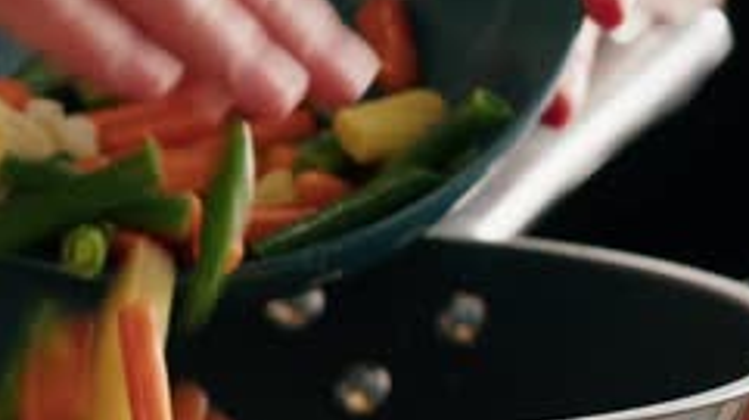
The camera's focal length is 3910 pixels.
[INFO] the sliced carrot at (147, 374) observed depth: 0.932 m
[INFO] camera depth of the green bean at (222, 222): 0.966 m
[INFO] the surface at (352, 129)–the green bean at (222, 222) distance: 0.053 m
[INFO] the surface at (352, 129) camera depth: 0.999 m
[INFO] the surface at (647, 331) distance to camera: 0.963 m
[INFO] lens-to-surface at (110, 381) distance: 0.936 m
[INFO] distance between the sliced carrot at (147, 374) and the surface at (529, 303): 0.116 m
